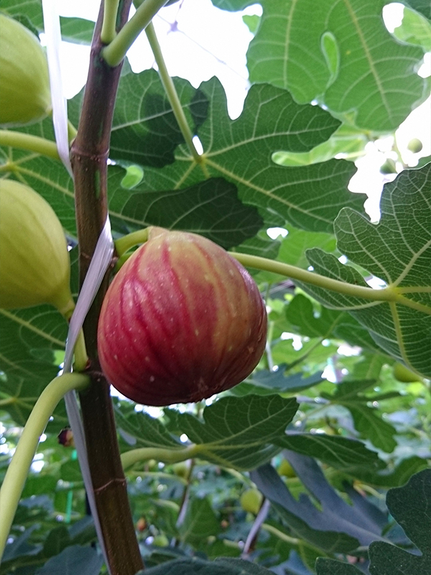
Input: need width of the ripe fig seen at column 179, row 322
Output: Around 5.6 cm, I'd say.
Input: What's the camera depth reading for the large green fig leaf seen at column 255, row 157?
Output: Approximately 43.3 cm.
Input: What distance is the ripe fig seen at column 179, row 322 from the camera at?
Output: It's 28.4 cm away.
